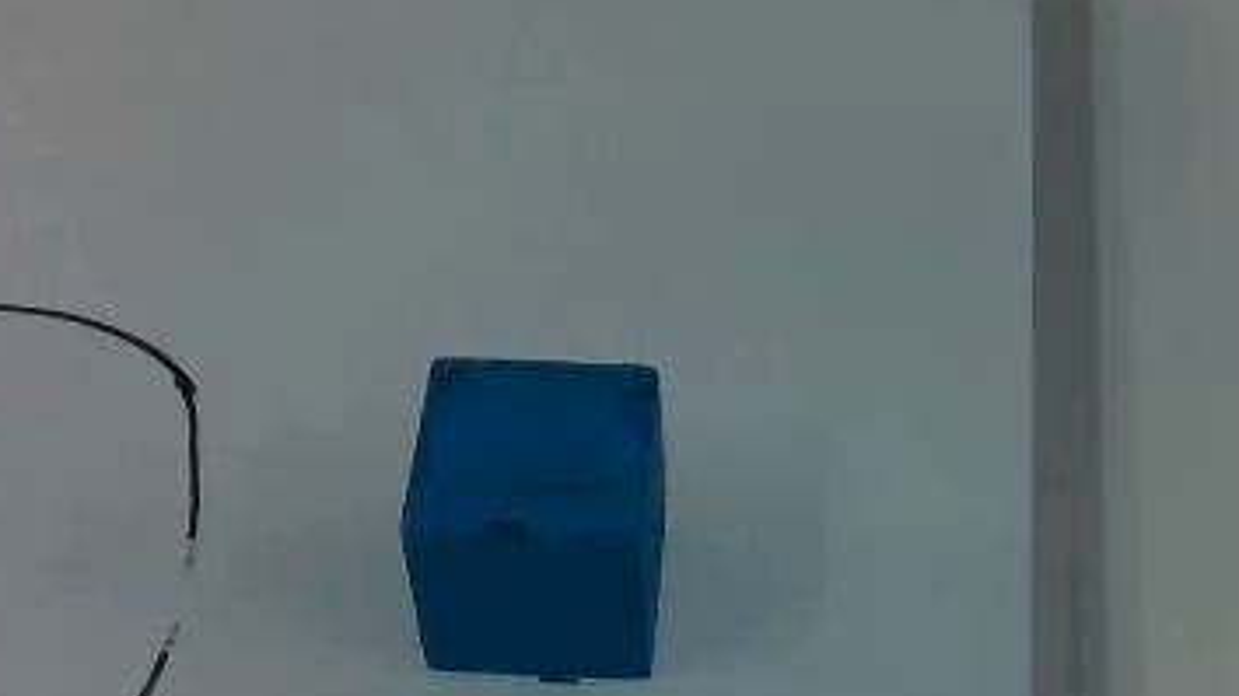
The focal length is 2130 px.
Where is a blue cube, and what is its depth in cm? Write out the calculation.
Location: (537, 519)
Opposite edges: (527, 675), (537, 360)
Size in the image = √((537 − 527)² + (675 − 360)²) = 315 px
True size ≈ 6.8 cm
Distance from the camera = focal length × true size / size in the image = 2130 × 6.8 / 315 = 46.0 cm
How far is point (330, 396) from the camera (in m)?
0.523
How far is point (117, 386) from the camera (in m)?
0.526
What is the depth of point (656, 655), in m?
0.468
